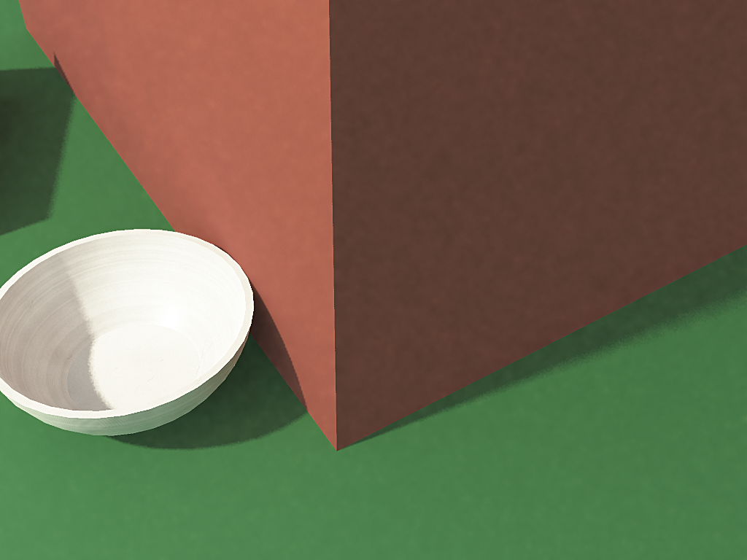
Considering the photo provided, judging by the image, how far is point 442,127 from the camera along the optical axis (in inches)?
9.44

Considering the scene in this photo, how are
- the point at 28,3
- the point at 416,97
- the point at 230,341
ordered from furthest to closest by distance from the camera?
the point at 28,3 > the point at 230,341 > the point at 416,97

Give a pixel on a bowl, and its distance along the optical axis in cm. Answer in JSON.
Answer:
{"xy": [122, 330], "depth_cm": 34.7}

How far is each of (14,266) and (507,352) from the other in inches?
8.80

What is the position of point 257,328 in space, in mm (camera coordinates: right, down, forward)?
(-47, 20, 342)

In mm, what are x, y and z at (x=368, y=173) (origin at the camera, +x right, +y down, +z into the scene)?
(-1, -30, 234)

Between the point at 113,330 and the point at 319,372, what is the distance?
104mm

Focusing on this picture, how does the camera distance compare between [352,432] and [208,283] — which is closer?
[352,432]

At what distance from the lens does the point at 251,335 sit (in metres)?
0.35

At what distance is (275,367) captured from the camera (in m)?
0.34

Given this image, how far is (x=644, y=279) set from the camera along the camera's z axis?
14.38 inches

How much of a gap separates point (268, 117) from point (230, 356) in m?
0.09

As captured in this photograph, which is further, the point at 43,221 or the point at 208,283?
the point at 43,221

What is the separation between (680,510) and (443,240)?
128 millimetres

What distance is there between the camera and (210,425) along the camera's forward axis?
0.32m

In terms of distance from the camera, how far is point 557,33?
0.24m

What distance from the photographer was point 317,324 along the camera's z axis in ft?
0.91

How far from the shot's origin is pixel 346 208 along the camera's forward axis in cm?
23.7
